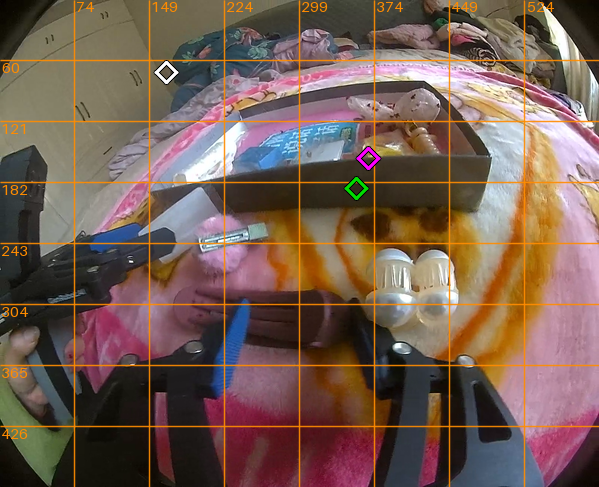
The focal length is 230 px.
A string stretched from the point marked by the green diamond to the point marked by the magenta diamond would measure 23 millimetres.
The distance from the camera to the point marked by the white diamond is 1847 millimetres.
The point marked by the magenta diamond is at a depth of 117 millimetres.
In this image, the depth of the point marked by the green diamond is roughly 137 millimetres.
